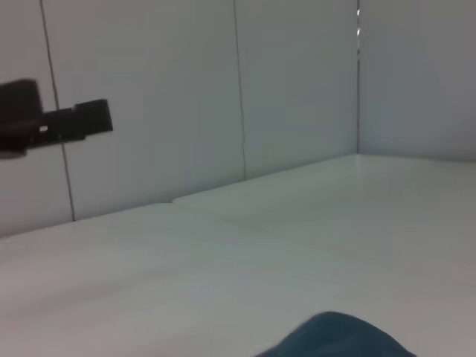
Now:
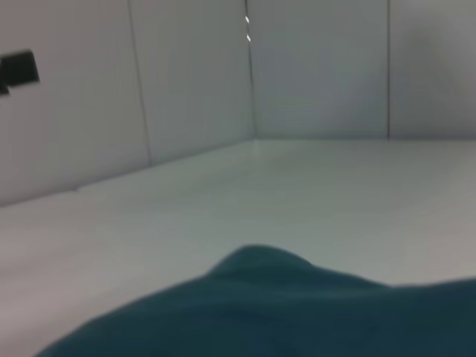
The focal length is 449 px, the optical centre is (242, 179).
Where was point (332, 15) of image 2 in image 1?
[455, 24]
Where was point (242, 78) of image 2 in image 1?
[347, 88]
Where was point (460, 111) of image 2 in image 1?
out of view
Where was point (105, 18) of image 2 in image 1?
[211, 31]
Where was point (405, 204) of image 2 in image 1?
out of view
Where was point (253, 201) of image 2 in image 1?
[346, 238]
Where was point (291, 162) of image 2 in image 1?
[395, 188]
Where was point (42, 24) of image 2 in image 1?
[151, 39]
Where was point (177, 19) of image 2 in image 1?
[283, 29]
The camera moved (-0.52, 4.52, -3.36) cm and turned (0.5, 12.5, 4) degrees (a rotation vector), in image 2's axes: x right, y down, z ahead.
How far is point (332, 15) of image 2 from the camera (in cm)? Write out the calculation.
In image 1: (455, 24)
Lens distortion: small
With the camera's turn undone = (455, 24) rotated by (-0.5, -12.5, -4) degrees = (334, 29)
Disparity in y = 29 - 15 = 14 px
Pixels from centre = 29 - 179 = -150 px
Depth = (focal length × move down - pixels from centre × move ahead) / disparity = (449 × 4.52 - (-150) × (-3.36)) / 14 = (2029.48 - 504) / 14 = 1525.48 / 14 = 109.0 cm
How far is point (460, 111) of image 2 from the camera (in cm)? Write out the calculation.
In image 1: out of view, so can't triangulate
Depth ≈ 97.2 cm
